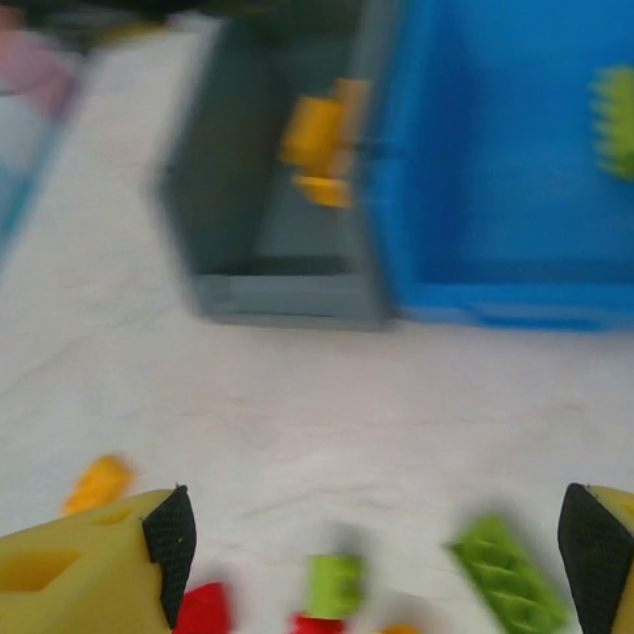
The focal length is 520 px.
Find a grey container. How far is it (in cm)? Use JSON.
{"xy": [275, 258], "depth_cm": 42.2}
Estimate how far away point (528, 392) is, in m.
0.310
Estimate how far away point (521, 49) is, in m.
0.381
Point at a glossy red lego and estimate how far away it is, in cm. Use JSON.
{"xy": [205, 610], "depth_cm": 32.2}
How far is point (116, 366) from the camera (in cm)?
45.7
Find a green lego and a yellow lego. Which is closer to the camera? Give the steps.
Green lego: pixel (522, 600), depth ≈ 25.5 cm
Yellow lego: pixel (628, 135), depth ≈ 30.4 cm
Depths: 25.5 < 30.4
Answer: green lego
